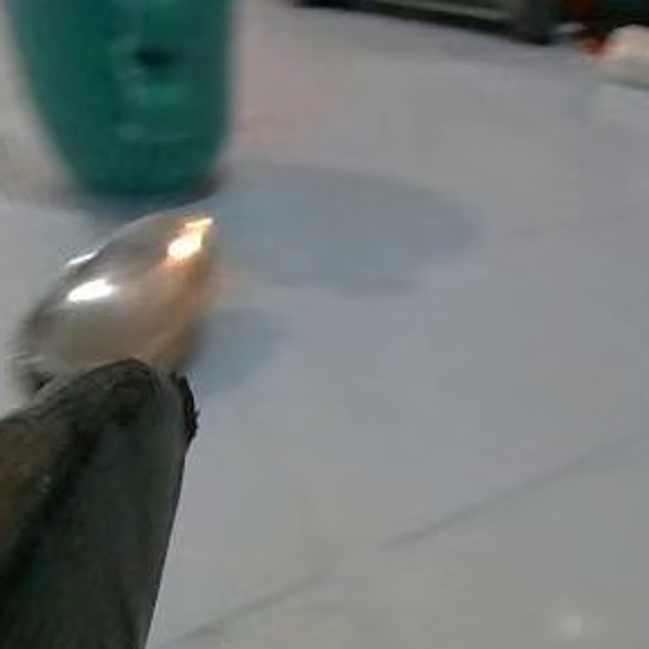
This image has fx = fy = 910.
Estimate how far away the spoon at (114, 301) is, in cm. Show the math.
Real span: about 4.3 cm
Opposite edges: (24, 316), (213, 285)
Span in the image = sqrt((213 - 24)^2 + (316 - 285)^2) = 192 px
Depth = focal length * real span / span in the image = 910 * 4.3 / 192 = 20.4 cm
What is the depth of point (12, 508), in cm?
6.5
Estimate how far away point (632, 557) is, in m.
0.179
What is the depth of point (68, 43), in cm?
26.4
